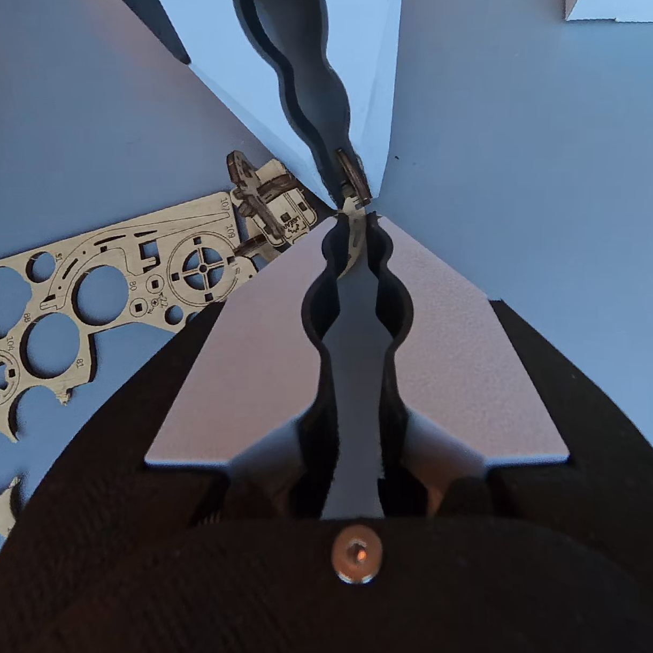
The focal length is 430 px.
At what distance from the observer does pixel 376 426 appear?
6.48 inches

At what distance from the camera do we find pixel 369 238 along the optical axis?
0.121 meters

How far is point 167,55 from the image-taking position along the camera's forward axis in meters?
0.180

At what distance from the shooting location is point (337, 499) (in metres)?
0.168

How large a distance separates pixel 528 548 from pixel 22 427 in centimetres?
20.0

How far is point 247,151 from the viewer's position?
6.81 inches

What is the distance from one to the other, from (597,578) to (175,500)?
5.3 cm

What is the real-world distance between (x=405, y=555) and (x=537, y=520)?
19 millimetres

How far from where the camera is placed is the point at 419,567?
54mm

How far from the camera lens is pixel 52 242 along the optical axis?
0.191 meters

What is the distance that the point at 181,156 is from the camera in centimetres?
17.9

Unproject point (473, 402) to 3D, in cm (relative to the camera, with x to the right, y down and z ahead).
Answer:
(2.5, 1.2, 7.4)

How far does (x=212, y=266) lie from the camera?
17.5 cm

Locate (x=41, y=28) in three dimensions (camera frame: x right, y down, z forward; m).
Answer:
(-0.133, -0.141, 0.193)

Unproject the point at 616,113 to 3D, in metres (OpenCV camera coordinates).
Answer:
(0.111, -0.082, 0.143)
